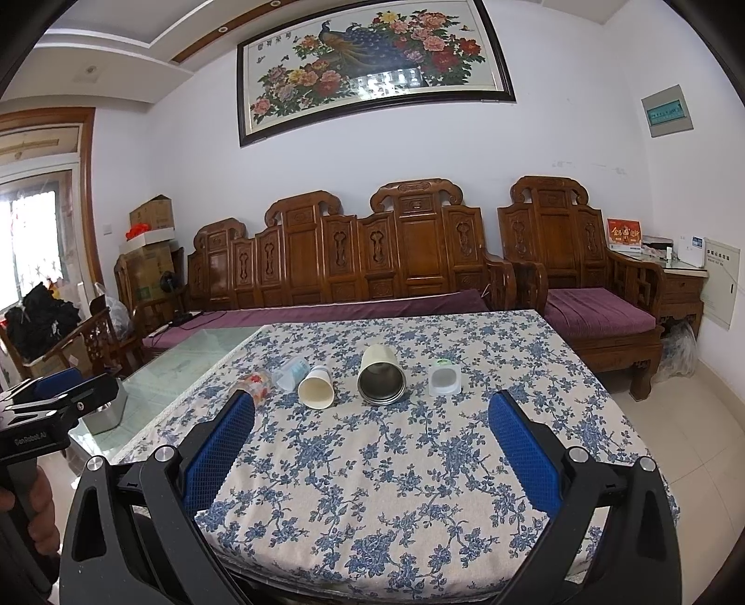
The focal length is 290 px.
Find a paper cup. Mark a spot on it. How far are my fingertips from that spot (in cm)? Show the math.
Where the fingertips would meet: at (373, 392), depth ≈ 12.9 cm
Paper cup: at (316, 387), depth ≈ 53.4 cm
Forward = object depth - fingertip depth = 53.4 - 12.9 = 40.5 cm
Right of the fingertips ≈ -10.5 cm
Down from the fingertips ≈ 10.6 cm
Distance = sqrt(forward^2 + right^2 + down^2) = sqrt(40.5^2 + (-10.5)^2 + 10.6^2) = 43.2 cm
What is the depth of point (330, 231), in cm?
164.0
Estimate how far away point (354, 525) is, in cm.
28.5
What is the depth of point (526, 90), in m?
1.142
